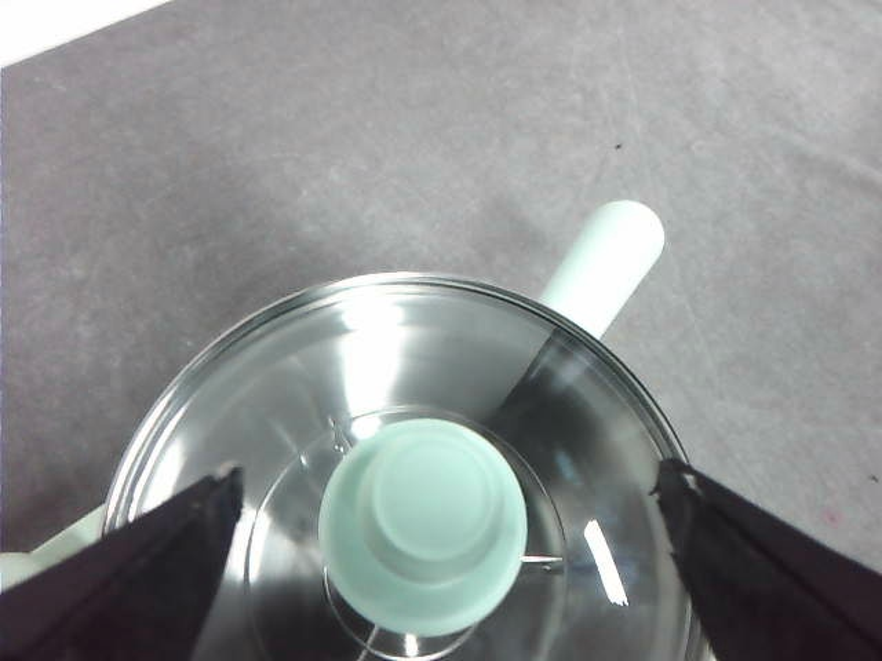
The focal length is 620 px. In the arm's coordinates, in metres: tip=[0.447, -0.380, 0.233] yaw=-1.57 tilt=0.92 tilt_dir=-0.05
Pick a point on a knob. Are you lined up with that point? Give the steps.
Knob: pixel (423, 523)
Where the gripper would land if lowered vertically: (454, 492)
Offset right in the picture ≈ -0.007 m
Offset up in the picture ≈ -0.006 m
Picture right, in the arm's axes = (cos(yaw), sin(yaw)) = (cos(-1.57), sin(-1.57)) = (0.001, -1.000)
Picture up, in the arm's axes = (-sin(yaw), cos(yaw)) = (1.000, 0.001)
Move = offset right · picture right + offset up · picture up = -0.007 · (0.001, -1.000) + (-0.006) · (1.000, 0.001) = (-0.006, 0.007) m
Goal = tip + move = (0.447, -0.380) + (-0.006, 0.007) = (0.441, -0.373) m
Length of the move = √((-0.006)² + 0.007²) = 0.009 m
Lined up (within 0.02 m)? 0.009 < 0.02, so yes
